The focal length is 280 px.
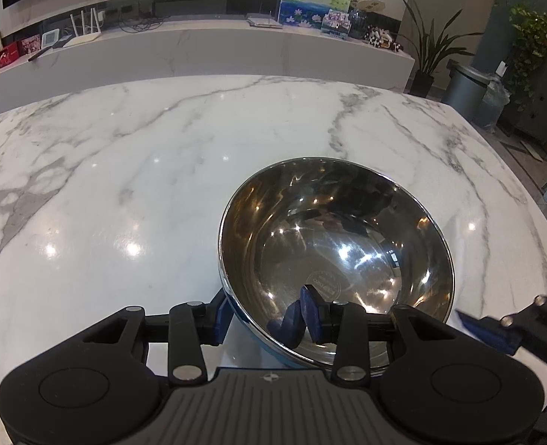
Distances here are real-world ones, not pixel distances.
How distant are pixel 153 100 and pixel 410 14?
1.755 metres

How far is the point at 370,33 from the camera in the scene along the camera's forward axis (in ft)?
4.073

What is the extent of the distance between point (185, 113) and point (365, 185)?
0.251 m

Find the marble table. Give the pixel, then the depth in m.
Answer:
[115,171], 0.242 m

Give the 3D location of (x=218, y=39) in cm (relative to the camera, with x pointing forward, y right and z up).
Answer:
(107.0, -25.2, 84.4)

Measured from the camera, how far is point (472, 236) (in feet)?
0.837

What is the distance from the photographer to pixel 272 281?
0.164 m

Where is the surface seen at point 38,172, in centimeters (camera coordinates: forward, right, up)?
(22.8, -26.4, 5.7)

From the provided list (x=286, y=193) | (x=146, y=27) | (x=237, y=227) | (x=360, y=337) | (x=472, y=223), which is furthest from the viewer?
(x=146, y=27)

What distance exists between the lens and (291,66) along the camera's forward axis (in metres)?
1.240

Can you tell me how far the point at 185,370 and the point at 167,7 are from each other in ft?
5.383

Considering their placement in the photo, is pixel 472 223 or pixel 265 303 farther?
pixel 472 223

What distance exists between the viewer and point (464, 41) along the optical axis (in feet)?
4.333

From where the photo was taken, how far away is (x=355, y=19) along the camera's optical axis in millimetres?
1181

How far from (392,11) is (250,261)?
70.81 inches

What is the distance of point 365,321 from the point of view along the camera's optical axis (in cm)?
8.1

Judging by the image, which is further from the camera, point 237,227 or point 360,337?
point 237,227

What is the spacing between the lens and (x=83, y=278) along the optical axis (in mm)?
169
